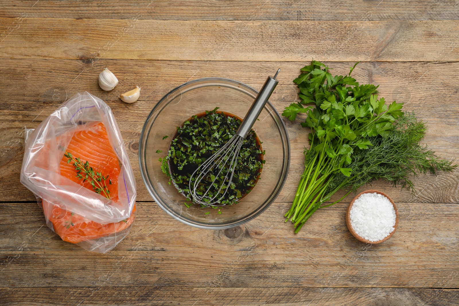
Input: How far from the camera would you say the wooden bowl at (349, 218) is? A rough figure will do. Tell me briefly.
Output: The wooden bowl at (349, 218) has a depth from the camera of 480 millimeters.
Input: From this photo, how wide is the wooden bowl at (349, 218)? A rough figure will do. Tell me briefly.
Output: The estimated width of the wooden bowl at (349, 218) is 80 millimeters.
Input: How wide must the gripper open to fit around the salmon fillet at (99, 163)? A rough figure will do. Tell me briefly.
Output: The salmon fillet at (99, 163) has a width of 128 millimeters.
Input: Determine the physical width of the plastic bag at (74, 191). A rough figure will do. Tell me briefly.
Output: The width of the plastic bag at (74, 191) is 148 millimeters.
Input: Give your best guess for how wide the clear glass bowl at (196, 105) is. A rough figure will do. Tell me briefly.
Output: Side to side, the width of the clear glass bowl at (196, 105) is about 220 millimeters.
